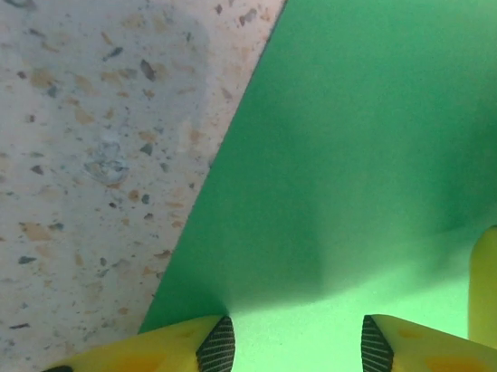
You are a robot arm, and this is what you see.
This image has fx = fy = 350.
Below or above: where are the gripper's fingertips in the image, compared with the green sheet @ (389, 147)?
In the image, the gripper's fingertips are below the green sheet @ (389, 147).

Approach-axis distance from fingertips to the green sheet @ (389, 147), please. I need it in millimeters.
22 mm more.

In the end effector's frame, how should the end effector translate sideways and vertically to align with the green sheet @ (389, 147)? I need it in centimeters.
Move 2.5 cm to the right and 4.3 cm up.

